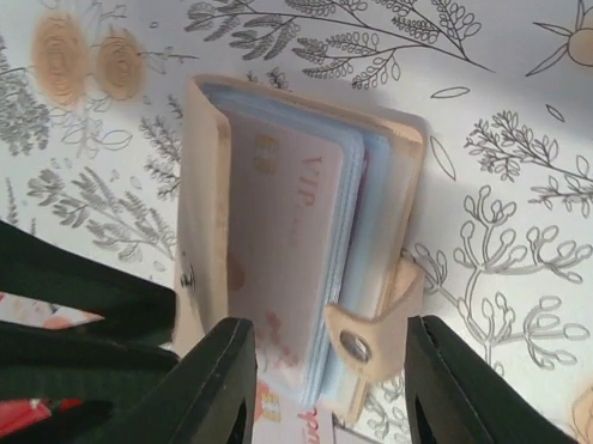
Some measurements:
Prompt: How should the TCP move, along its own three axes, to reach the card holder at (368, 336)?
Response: 0.3 inches right, then 1.1 inches down, then 1.2 inches forward

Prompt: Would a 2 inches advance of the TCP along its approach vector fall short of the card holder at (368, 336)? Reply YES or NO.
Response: NO

